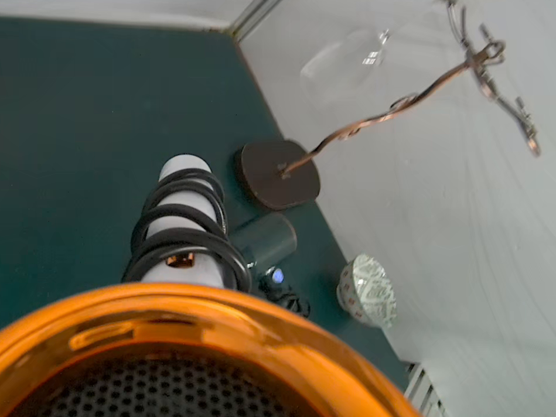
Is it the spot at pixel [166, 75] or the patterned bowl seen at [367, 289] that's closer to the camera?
The spot at pixel [166, 75].
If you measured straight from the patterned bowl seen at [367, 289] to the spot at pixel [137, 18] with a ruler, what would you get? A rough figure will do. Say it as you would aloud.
Fifty-seven centimetres.
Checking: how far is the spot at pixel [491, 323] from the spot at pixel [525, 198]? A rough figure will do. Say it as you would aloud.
Twenty-one centimetres.
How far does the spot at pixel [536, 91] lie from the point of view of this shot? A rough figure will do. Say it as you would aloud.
Sixty-nine centimetres.
